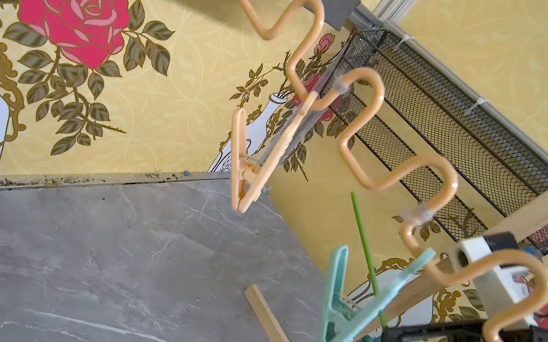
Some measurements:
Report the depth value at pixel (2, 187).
approximately 0.403 meters
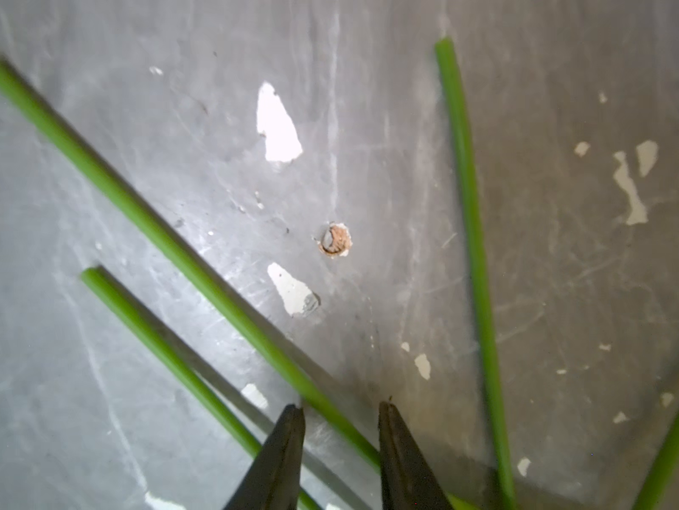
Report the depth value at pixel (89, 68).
approximately 0.083 meters
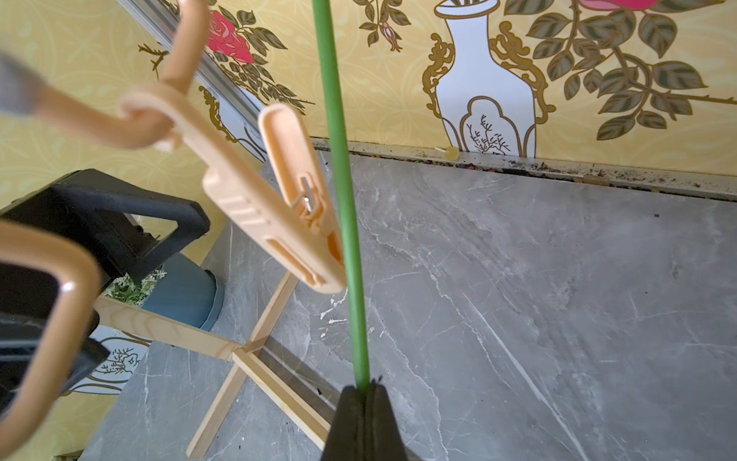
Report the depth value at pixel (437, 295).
approximately 0.411 meters
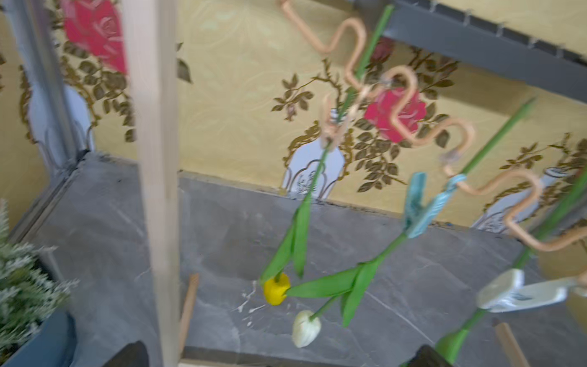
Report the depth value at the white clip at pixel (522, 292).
approximately 0.220 meters
